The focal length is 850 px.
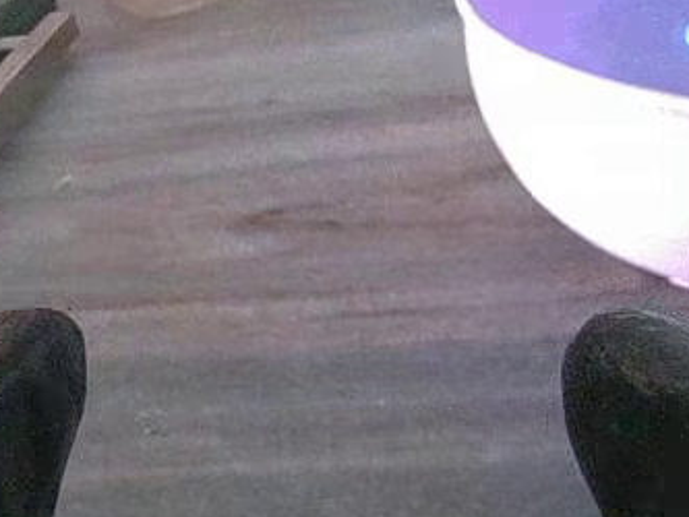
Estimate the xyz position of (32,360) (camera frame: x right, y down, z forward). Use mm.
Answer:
(-32, 10, 83)

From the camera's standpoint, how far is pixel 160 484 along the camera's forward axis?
0.529ft

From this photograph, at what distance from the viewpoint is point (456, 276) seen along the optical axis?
20.9cm

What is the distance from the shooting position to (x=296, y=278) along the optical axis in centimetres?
21.4

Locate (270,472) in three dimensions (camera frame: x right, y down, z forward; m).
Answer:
(-0.015, 0.042, 0.163)

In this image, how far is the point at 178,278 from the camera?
0.217m

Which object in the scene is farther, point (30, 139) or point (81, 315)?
point (30, 139)

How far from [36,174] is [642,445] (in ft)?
0.757

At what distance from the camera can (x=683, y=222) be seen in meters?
0.158

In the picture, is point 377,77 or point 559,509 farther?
point 377,77

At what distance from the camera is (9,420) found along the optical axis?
7.3 centimetres

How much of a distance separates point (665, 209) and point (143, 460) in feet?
0.362

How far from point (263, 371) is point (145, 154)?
0.384 ft

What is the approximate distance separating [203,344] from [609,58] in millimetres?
134

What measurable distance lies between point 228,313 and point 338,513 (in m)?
0.066

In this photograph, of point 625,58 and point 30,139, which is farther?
point 30,139

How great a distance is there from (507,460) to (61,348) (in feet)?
0.319

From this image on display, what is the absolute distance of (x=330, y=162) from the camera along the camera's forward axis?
26.0 cm

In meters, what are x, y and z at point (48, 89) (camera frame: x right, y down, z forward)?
(-0.117, -0.066, 0.327)

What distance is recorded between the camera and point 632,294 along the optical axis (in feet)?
0.652

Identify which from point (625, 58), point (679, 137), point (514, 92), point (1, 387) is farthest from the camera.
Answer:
point (625, 58)

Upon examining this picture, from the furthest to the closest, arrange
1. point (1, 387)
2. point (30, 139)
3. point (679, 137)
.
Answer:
point (30, 139), point (679, 137), point (1, 387)

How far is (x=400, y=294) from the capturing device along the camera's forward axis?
0.673 feet
